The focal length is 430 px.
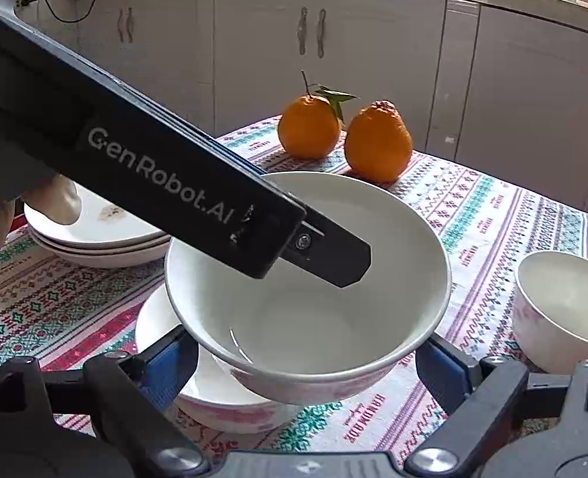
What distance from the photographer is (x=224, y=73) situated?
1372mm

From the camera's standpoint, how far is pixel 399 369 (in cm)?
27.3

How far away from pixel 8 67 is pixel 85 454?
0.072 m

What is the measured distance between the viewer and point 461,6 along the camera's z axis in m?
0.902

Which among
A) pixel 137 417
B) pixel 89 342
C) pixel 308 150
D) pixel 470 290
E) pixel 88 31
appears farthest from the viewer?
pixel 88 31

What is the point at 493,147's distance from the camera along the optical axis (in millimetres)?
1031

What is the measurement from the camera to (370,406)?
24.8 centimetres

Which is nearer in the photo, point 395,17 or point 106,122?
point 106,122

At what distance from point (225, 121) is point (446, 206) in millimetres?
1146

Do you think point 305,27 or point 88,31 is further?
point 88,31

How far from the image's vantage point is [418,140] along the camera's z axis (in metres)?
1.141

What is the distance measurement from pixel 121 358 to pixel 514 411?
0.097 meters

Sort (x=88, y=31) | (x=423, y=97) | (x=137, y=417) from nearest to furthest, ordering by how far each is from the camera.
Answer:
(x=137, y=417)
(x=423, y=97)
(x=88, y=31)

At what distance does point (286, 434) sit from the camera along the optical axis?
0.229 meters

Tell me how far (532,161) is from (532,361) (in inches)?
35.51

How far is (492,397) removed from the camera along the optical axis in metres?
0.078

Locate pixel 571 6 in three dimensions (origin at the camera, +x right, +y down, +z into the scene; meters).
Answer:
(0.627, -0.530, 0.732)

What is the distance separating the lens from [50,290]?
0.315 metres

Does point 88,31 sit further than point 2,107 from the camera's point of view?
Yes

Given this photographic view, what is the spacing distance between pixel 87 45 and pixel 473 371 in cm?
206.8

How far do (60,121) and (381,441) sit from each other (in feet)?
0.744

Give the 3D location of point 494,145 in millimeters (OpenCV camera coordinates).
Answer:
(523, -243, 1031)

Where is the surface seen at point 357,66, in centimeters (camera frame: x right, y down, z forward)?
(17.5, -48.0, 113.0)
